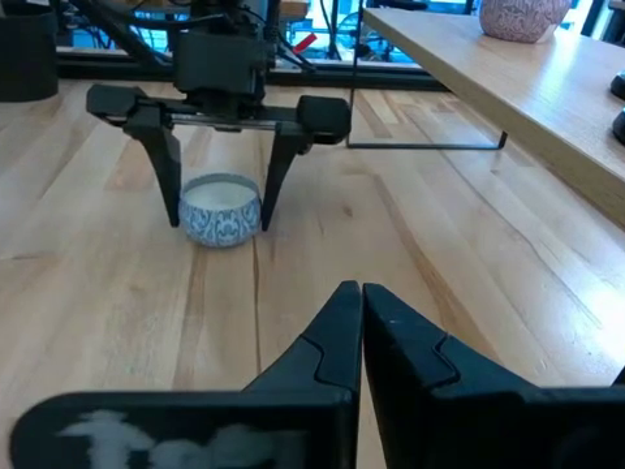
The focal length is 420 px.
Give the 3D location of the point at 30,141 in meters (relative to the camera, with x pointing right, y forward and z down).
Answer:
(-0.293, 0.450, -0.097)

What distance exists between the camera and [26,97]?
1.765 ft

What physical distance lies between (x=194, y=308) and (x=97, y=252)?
96 mm

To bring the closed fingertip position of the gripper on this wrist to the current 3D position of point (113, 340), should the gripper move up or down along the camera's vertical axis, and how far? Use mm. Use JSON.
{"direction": "down", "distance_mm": 44}

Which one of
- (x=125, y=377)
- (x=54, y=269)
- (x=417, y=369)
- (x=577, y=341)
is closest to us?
(x=417, y=369)

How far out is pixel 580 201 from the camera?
0.423 m

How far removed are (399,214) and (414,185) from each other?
0.062 meters

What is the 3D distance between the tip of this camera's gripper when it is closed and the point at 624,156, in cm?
10.9

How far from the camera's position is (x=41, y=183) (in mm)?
386

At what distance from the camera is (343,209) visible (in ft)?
1.254

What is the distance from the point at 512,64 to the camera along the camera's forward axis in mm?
253

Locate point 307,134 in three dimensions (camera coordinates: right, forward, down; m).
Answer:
(-0.003, 0.299, -0.070)

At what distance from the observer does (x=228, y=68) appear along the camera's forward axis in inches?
10.93

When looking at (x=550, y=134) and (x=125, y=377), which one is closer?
(x=550, y=134)

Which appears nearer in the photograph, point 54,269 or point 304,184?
point 54,269

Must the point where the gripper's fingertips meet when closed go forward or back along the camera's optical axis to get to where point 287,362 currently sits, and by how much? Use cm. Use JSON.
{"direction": "back", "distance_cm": 4.2}

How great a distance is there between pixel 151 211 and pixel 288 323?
167mm

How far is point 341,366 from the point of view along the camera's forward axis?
65 millimetres

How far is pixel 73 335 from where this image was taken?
251mm

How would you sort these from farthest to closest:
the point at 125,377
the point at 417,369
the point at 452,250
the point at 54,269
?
1. the point at 452,250
2. the point at 54,269
3. the point at 125,377
4. the point at 417,369

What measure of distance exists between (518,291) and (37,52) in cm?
59.2

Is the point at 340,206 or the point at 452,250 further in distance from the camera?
the point at 340,206

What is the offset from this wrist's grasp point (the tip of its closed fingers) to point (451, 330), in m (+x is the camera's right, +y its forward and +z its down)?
(0.075, 0.163, 0.044)

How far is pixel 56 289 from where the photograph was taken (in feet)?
0.917

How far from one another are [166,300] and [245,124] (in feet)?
0.431

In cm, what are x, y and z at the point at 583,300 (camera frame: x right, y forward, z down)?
(20.0, 30.2, 4.8)

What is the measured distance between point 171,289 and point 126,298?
2.7cm
